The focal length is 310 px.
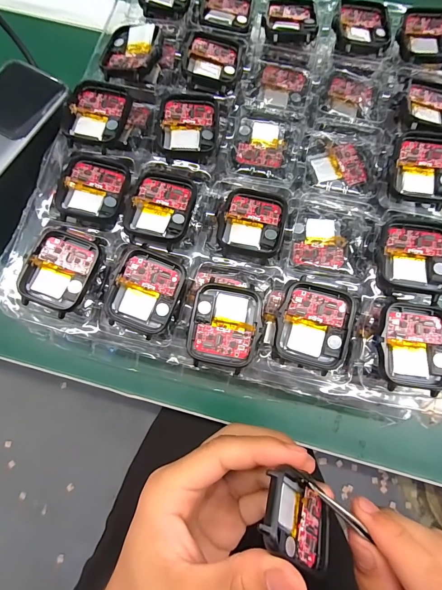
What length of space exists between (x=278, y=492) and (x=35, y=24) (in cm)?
43.4

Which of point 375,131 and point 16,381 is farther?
point 16,381

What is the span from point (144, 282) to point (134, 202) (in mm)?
49

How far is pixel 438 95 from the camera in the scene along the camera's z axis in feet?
0.69

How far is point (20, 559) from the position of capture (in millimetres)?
752

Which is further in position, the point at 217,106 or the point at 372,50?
the point at 372,50

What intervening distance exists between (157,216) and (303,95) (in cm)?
14.0

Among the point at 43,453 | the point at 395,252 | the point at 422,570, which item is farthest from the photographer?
the point at 43,453

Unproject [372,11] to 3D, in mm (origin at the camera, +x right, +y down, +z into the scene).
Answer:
(109, -204, 225)

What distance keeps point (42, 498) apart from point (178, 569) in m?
0.86

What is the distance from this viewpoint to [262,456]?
0.523 ft

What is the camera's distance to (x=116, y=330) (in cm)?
18.1

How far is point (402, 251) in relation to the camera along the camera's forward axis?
0.584ft

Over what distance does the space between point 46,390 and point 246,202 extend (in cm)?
89.3

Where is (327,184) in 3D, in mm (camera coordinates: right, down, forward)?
(68, -71, 200)

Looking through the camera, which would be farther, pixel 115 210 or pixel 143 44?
pixel 143 44

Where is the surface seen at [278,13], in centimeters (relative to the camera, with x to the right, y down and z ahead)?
(4.2, -20.4, 22.7)

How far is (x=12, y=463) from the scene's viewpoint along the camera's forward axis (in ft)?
2.67

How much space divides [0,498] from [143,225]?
97.4 centimetres

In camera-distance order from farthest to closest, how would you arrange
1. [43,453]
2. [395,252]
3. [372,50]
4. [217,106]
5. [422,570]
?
[43,453] > [372,50] > [217,106] > [395,252] > [422,570]

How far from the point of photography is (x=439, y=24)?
0.22 m

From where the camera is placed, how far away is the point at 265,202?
192 millimetres

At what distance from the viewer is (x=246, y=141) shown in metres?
0.21
